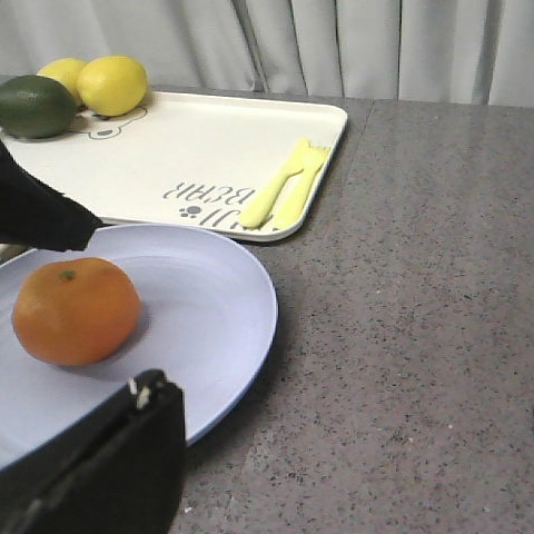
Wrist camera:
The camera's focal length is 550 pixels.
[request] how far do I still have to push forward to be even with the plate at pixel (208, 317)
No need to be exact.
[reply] 10 in
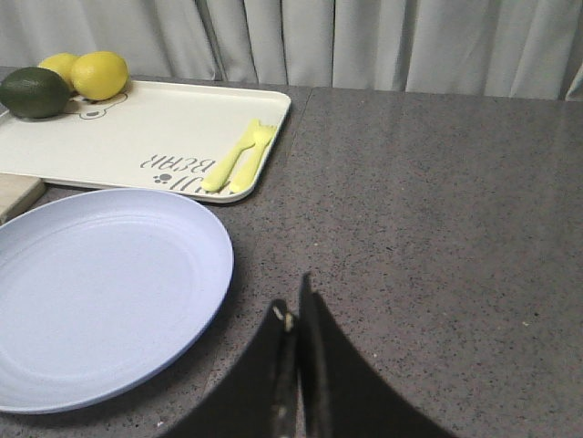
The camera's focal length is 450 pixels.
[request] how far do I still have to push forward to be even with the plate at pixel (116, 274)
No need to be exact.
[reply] 10 in
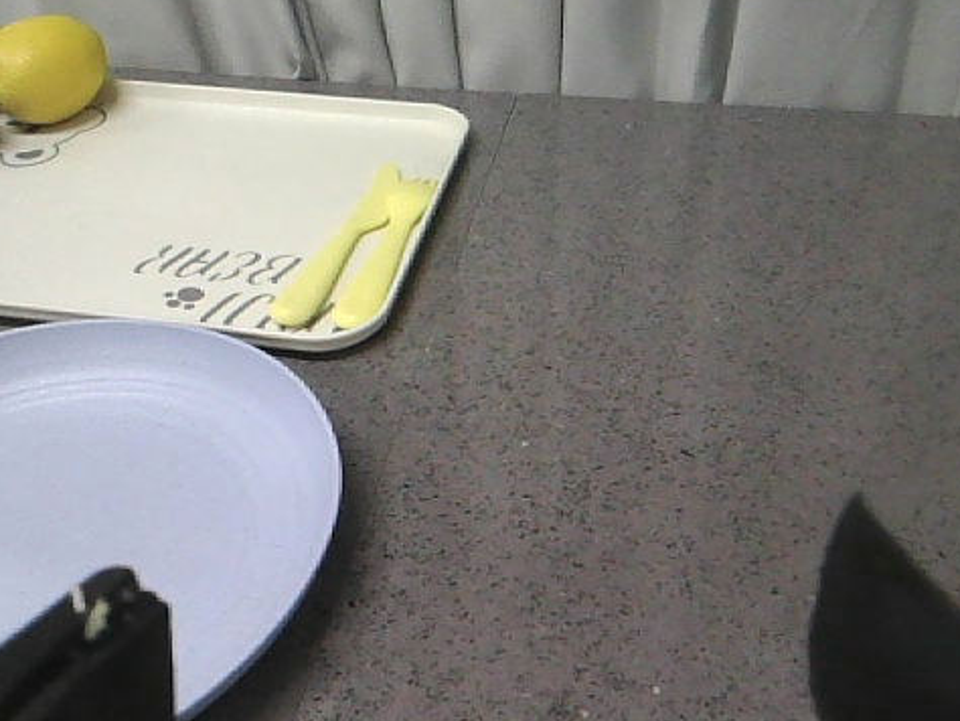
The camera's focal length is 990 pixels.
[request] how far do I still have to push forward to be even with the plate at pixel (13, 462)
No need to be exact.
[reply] 11 in
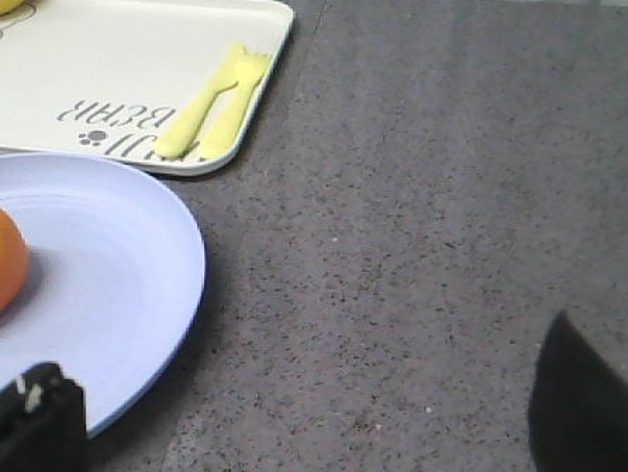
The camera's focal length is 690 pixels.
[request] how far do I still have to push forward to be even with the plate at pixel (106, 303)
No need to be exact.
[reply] 9 in
